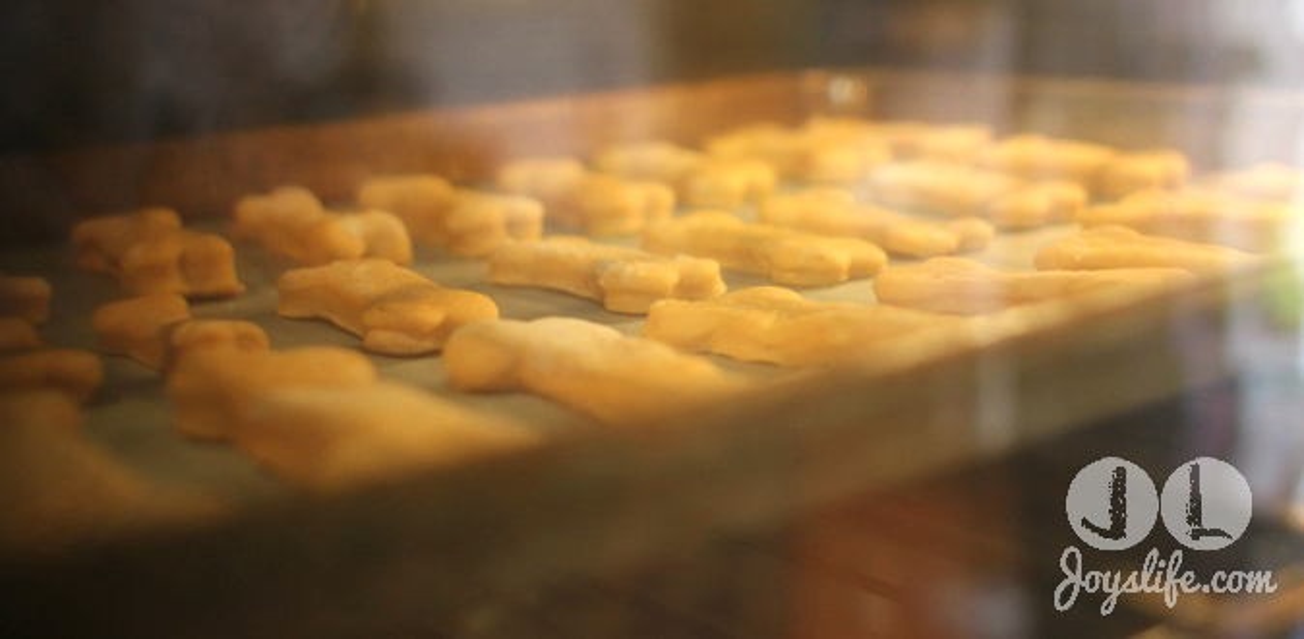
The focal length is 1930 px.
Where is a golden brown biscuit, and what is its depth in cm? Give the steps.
Pixel: (782, 326)
Edges: (643, 326), (956, 322)
Apparent size = √((956 − 643)² + (326 − 322)²) = 313 px
Actual size ≈ 7.0 cm
Distance = focal length × actual size ÷ apparent size = 1930 × 7.0 ÷ 313 = 43.2 cm
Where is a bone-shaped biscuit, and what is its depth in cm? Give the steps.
Pixel: (1003, 285)
Edges: (875, 289), (1192, 281)
Apparent size = √((1192 − 875)² + (289 − 281)²) = 317 px
Actual size ≈ 7.5 cm
Distance = focal length × actual size ÷ apparent size = 1930 × 7.5 ÷ 317 = 45.7 cm
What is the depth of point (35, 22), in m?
0.503
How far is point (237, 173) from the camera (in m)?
0.555
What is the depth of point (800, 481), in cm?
32.3
